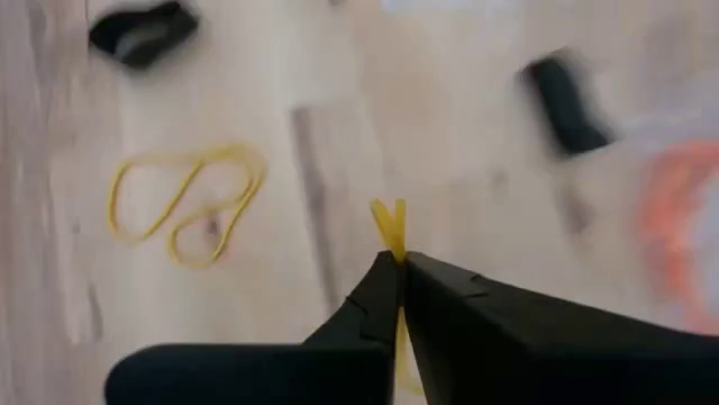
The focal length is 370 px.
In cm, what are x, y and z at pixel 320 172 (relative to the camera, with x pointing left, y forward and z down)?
(2.2, 19.3, -1.7)

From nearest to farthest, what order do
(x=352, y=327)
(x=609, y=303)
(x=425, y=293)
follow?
(x=352, y=327) → (x=425, y=293) → (x=609, y=303)

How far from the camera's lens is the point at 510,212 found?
18.8 cm

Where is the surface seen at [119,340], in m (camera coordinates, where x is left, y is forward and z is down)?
(0.124, 0.185, 0.070)

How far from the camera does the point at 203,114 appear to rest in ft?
0.646

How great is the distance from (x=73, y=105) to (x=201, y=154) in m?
0.078

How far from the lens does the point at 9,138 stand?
0.197 meters

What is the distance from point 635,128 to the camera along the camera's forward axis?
192 millimetres

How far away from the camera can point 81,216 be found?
0.192m

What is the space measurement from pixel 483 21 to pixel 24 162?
10.32 inches

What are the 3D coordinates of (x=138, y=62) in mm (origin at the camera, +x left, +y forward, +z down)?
(120, 195, -77)

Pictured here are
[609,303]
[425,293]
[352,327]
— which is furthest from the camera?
[609,303]

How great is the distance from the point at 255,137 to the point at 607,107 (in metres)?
0.189

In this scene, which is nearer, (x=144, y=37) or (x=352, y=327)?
(x=352, y=327)

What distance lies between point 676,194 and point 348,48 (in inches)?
7.43

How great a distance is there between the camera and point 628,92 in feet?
0.636

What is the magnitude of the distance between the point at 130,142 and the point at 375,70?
0.455ft

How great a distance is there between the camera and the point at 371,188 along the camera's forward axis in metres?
0.191

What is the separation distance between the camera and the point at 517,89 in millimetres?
195

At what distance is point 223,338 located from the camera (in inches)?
7.28

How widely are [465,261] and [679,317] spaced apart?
110mm

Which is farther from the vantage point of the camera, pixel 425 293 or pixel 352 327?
pixel 425 293
